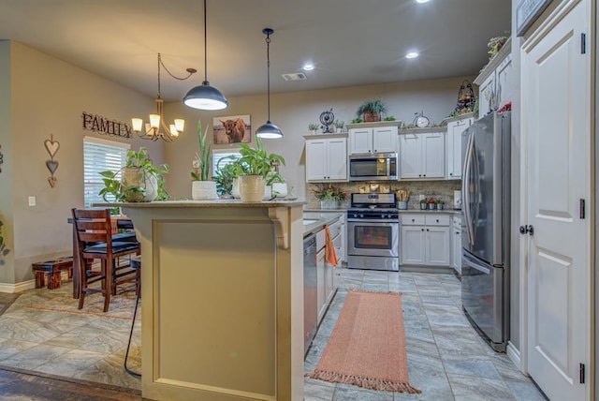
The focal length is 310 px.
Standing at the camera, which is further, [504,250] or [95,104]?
[95,104]

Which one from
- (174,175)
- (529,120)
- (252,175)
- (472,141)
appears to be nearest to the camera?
(252,175)

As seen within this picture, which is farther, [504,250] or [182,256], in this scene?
[504,250]

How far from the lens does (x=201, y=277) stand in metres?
1.70

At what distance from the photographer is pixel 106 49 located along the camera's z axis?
4.05 meters

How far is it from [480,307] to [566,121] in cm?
164

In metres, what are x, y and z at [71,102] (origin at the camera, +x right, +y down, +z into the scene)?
(-3.34, -1.43, 4.55)

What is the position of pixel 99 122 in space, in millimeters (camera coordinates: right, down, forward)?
(-3223, -1260, 5004)

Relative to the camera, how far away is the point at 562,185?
5.48ft

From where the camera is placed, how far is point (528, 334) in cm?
202

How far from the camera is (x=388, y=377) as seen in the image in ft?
6.66

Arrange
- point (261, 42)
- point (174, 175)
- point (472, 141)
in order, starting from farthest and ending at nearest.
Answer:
point (174, 175), point (261, 42), point (472, 141)

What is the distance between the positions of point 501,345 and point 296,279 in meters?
1.81

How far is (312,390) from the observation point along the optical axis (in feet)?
6.25

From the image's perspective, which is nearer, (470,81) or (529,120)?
(529,120)

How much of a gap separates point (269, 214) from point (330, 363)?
1382 millimetres

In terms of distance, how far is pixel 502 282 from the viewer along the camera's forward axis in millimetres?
2324

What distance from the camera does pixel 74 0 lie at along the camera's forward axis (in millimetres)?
3016

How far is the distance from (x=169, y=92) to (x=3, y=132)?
105 inches

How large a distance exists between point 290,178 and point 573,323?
193 inches

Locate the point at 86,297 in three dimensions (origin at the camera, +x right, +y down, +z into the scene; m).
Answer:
(-2.53, 1.15, 3.69)

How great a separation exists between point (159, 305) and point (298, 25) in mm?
3229

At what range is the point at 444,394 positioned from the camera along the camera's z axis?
184 cm
